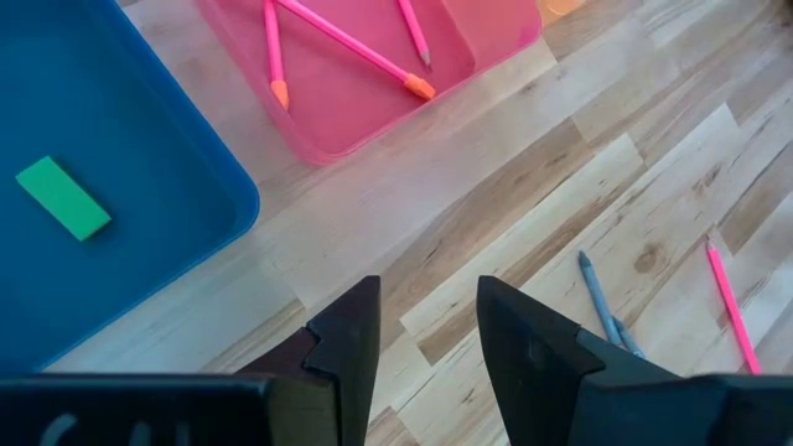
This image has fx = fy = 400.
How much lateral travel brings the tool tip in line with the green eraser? My estimate is 19.8 centimeters to the left.
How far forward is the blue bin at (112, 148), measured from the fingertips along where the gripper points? Approx. 14.1 centimeters.
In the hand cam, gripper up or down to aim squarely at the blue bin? That's a move up.
